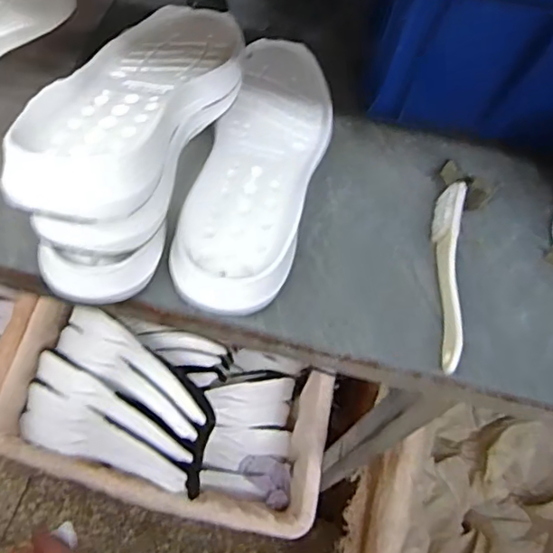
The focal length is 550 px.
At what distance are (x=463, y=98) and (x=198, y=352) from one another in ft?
1.83

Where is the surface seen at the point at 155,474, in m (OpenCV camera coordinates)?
(-0.160, 0.260, 0.743)

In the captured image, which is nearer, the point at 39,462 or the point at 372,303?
the point at 372,303

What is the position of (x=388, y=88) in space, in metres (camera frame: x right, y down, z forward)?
(0.102, -0.173, 0.506)

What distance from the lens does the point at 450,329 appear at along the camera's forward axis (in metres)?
0.42

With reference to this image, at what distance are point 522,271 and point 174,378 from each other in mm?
467

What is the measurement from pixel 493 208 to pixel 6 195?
396 mm

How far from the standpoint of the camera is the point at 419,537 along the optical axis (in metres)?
0.83

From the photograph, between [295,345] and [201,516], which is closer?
[295,345]

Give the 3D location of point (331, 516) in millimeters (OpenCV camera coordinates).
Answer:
(102, 460, 1125)

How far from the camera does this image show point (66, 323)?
2.793 feet

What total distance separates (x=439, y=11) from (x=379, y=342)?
0.868 feet

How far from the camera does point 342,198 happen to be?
0.49 metres

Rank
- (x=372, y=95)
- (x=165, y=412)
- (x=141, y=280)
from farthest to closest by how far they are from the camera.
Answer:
(x=165, y=412), (x=372, y=95), (x=141, y=280)

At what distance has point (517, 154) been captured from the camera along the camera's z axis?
522 mm

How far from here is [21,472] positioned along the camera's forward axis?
1206 millimetres

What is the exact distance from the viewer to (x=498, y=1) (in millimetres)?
420

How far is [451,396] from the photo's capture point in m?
0.43

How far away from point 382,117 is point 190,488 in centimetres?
52.9

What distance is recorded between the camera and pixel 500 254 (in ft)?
1.57

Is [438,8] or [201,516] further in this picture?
[201,516]

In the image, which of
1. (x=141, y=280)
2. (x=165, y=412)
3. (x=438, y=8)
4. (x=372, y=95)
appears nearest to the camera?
(x=141, y=280)

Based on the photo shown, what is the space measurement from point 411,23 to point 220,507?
2.046ft
